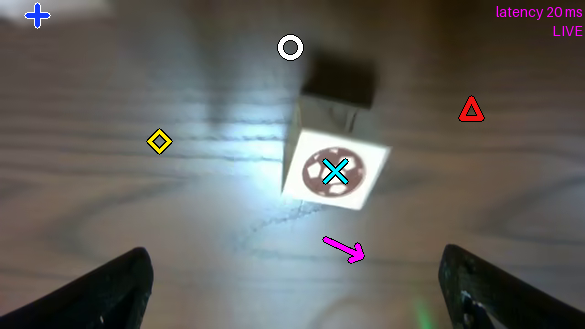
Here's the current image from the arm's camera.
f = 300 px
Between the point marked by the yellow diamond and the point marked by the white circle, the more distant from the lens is the point marked by the yellow diamond.
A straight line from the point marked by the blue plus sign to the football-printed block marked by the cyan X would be 114 mm long.
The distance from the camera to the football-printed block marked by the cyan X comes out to 100 mm.
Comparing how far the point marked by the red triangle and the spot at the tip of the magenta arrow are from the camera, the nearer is the point marked by the red triangle.
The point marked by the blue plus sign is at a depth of 100 mm.
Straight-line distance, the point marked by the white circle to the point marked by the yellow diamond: 68 mm.
